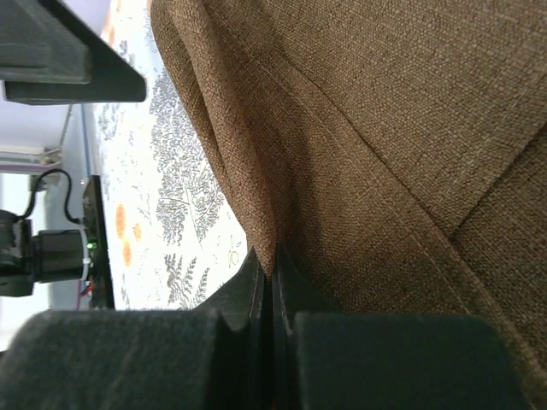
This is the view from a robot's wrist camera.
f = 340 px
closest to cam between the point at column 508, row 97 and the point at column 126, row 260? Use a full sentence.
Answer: Comparing how far the point at column 508, row 97 and the point at column 126, row 260 are from the camera, the nearer is the point at column 508, row 97.
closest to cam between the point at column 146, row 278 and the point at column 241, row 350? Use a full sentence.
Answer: Comparing how far the point at column 146, row 278 and the point at column 241, row 350 are from the camera, the nearer is the point at column 241, row 350.
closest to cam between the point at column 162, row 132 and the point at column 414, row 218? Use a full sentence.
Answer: Comparing how far the point at column 162, row 132 and the point at column 414, row 218 are from the camera, the nearer is the point at column 414, row 218.
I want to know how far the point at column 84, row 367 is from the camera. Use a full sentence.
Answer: The camera's distance to the point at column 84, row 367 comes out to 31 millimeters.
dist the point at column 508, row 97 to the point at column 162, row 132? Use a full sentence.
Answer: The straight-line distance between the point at column 508, row 97 and the point at column 162, row 132 is 240 millimeters.
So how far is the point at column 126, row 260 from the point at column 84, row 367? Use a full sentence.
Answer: The point at column 126, row 260 and the point at column 84, row 367 are 335 millimeters apart.
